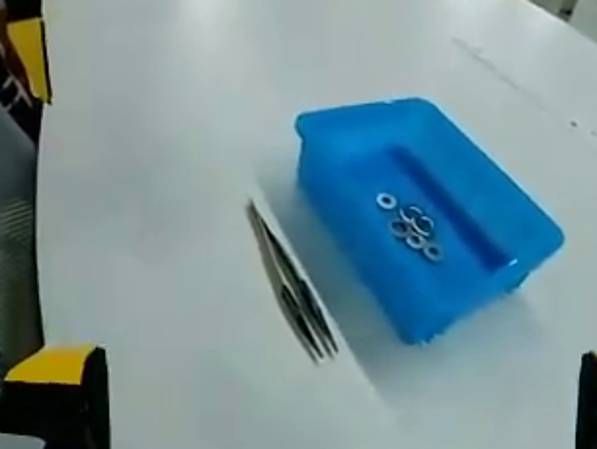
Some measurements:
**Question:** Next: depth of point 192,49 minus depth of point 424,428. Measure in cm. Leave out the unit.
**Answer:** 23.5

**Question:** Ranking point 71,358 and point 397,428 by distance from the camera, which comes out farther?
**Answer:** point 397,428

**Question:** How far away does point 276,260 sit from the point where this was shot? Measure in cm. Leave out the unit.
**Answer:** 26.1

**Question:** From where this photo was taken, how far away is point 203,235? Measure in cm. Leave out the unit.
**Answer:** 26.7

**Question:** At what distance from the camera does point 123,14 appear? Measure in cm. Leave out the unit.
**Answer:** 48.5

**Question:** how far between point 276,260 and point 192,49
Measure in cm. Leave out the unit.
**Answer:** 29.8

